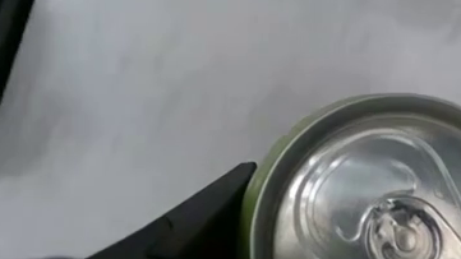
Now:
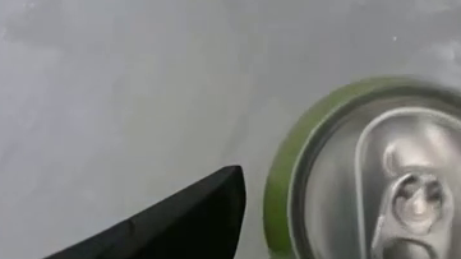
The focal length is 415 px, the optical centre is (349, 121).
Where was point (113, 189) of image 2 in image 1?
[420, 53]
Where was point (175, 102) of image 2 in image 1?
out of view
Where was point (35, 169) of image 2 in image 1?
[341, 37]
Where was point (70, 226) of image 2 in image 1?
[386, 91]
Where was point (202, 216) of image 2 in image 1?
on the gripper
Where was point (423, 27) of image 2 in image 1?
out of view
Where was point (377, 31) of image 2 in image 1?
out of view
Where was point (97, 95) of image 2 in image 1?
out of view
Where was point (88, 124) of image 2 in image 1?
out of view
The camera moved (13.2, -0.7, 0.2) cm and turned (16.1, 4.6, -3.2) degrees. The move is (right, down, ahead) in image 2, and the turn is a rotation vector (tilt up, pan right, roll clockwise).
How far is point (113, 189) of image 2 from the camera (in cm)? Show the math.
Same point in image 1: (420, 53)
Lens distortion: small
With the camera's turn undone = (420, 53) rotated by (-16.1, -4.6, 3.2) degrees = (386, 174)
Parallax in x = 386 − 113 = 273 px
Pixels from centre = 386 − 349 = 37 px
Depth = (focal length × move right − pixels from centre × move ahead) ÷ parallax = (415 × 13.2 − 37 × 0.2) ÷ 273 = (5478 − 7.4) ÷ 273 = 5470.6 ÷ 273 = 20.0 cm
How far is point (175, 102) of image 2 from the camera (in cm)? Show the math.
Same point in image 1: out of view, so can't triangulate
Depth by eye ≈ 21.1 cm
